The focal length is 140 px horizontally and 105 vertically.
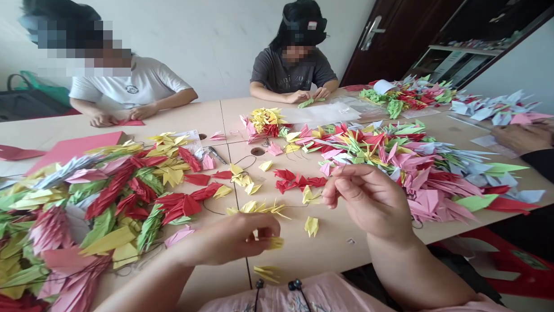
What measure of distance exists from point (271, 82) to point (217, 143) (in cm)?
72.1

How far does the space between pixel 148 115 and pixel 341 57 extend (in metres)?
2.384

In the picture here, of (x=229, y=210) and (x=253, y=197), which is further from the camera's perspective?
(x=253, y=197)

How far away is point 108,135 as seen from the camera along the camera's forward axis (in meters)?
0.558

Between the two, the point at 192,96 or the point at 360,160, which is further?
the point at 192,96

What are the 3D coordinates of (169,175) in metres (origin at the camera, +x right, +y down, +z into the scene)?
(-0.305, 0.074, 0.387)

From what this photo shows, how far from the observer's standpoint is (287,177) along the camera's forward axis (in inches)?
16.10

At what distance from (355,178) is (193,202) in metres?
0.352

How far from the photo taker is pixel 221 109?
739 mm

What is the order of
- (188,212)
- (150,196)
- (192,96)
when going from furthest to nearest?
(192,96) > (150,196) > (188,212)

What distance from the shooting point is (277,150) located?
0.497 meters

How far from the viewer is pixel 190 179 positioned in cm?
40.9

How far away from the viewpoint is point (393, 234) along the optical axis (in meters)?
0.150

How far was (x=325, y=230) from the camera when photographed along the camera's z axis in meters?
0.333

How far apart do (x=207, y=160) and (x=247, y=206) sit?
233 millimetres

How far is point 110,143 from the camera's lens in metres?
0.513

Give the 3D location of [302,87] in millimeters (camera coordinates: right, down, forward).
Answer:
(171, -630, 985)

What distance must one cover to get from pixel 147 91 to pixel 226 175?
81.4 centimetres

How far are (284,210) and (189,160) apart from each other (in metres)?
0.351

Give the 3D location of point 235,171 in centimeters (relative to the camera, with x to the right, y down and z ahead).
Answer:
(-12.7, 6.1, 42.9)

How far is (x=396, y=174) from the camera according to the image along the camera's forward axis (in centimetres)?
37.8

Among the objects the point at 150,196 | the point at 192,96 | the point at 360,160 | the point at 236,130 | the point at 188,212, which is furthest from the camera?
the point at 192,96
